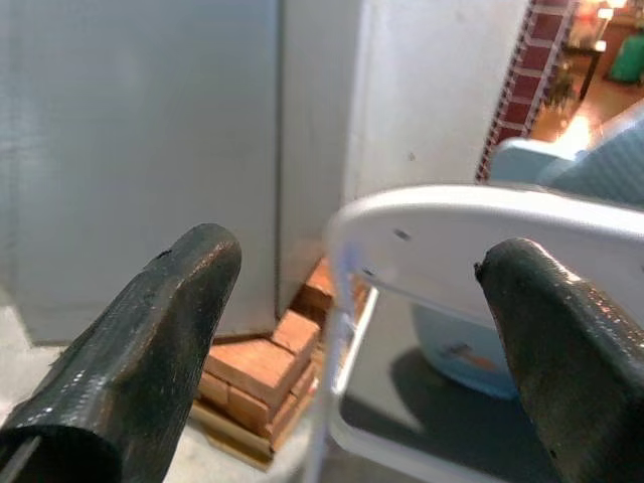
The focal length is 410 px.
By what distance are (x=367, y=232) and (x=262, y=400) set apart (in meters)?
0.589

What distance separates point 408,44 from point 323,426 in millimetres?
730

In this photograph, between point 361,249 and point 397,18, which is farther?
point 397,18

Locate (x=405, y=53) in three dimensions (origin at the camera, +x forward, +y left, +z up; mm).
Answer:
(844, -172, 379)

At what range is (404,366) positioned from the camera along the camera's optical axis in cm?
53.6

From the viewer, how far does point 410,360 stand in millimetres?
543

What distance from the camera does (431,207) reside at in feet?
0.791

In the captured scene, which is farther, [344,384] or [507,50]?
[507,50]

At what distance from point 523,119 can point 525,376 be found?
0.816 meters

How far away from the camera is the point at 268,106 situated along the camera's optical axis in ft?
1.845

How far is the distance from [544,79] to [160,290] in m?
0.839

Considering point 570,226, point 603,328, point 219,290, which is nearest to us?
point 603,328

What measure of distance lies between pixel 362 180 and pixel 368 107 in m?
0.179

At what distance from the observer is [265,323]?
804mm

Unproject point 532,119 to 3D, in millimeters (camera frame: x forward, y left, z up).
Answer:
(767, -397, 221)

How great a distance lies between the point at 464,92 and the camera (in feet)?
2.709

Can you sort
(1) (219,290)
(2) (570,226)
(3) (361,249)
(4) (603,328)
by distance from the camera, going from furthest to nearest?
(3) (361,249), (2) (570,226), (1) (219,290), (4) (603,328)

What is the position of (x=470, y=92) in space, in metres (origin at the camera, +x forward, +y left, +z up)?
(0.821, -0.299, 0.291)

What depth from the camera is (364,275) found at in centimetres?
35.6

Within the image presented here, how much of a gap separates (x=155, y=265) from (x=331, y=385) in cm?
46.6

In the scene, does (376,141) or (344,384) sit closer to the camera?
(344,384)

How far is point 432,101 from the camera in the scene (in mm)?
862

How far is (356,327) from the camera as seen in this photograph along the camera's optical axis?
580 mm
